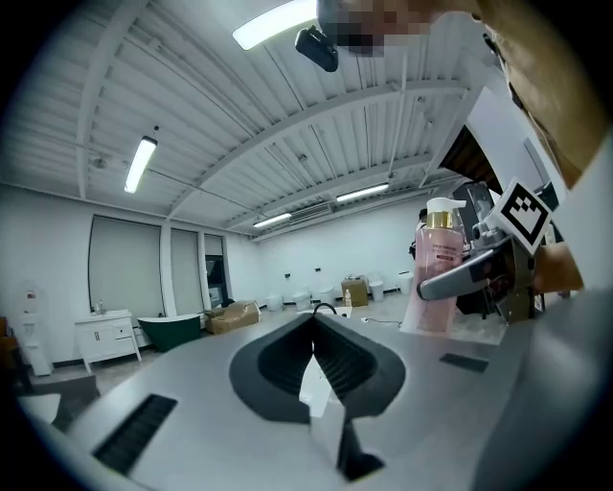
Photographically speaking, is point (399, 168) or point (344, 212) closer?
point (399, 168)

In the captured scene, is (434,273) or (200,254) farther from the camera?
(200,254)

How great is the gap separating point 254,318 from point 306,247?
2565 millimetres

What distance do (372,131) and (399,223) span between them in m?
2.73

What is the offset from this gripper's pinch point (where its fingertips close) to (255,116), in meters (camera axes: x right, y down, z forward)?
(-0.614, -1.486, 1.146)

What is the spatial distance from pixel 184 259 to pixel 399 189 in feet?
19.28

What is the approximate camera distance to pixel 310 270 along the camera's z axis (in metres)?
4.38

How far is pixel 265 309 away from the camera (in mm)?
4266

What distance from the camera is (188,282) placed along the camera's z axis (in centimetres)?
276.7

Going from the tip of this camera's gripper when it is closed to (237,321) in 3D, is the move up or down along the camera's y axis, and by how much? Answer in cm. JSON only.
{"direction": "down", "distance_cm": 134.2}

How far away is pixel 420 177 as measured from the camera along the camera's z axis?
2.78 metres

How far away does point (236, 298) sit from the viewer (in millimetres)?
3719

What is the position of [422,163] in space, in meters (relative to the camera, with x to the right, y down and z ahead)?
(2.248, -1.580, 2.188)

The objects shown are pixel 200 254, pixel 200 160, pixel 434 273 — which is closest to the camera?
pixel 434 273

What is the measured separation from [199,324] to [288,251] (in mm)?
3187

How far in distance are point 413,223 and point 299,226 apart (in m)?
3.29

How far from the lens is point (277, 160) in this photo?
2.06m

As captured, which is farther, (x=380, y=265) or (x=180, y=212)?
(x=380, y=265)

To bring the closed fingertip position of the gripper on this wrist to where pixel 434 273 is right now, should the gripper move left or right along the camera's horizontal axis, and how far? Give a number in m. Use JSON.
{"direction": "right", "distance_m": 0.151}

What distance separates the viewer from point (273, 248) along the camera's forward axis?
4.91m

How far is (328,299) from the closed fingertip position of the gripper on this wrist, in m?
3.74

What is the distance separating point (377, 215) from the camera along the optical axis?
384.7 centimetres

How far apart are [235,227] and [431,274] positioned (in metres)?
4.62

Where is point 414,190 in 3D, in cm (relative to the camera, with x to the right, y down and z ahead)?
(281.2, -142.0, 322.4)

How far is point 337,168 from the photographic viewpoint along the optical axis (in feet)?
8.27

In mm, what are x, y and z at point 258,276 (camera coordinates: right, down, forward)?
(-1752, 1148, 4740)

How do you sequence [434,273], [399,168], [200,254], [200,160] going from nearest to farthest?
[434,273]
[200,160]
[399,168]
[200,254]
